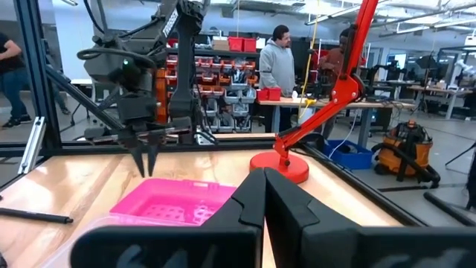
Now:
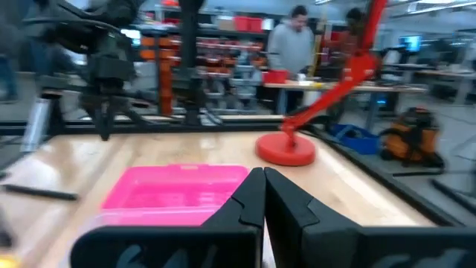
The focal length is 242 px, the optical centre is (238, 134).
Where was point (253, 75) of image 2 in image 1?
[248, 93]
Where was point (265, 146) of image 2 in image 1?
[259, 164]
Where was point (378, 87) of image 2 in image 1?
[369, 103]
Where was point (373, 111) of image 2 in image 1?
[365, 126]
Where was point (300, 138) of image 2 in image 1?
[293, 157]
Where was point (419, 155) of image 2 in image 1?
[412, 170]
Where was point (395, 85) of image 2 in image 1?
[385, 101]
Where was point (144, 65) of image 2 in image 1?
hidden
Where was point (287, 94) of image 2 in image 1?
[280, 111]
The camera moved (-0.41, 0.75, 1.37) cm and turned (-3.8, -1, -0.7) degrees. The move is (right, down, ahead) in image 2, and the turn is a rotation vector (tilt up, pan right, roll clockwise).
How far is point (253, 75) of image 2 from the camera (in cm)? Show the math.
In image 1: (248, 93)
Lens distortion: small
With the camera's turn undone = (248, 93) rotated by (3.8, 1, 0.7) degrees = (253, 76)
Shift in y = 76 − 75 = 1 px, too small to triangulate
Estimated depth ≈ 205.4 cm
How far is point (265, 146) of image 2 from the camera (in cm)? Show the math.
In image 1: (259, 164)
Lens distortion: small
With the camera's turn undone = (259, 164) rotated by (3.8, 1, 0.7) degrees = (263, 148)
Shift in x = 263 − 265 = -2 px, too small to triangulate
Estimated depth ≈ 54.4 cm
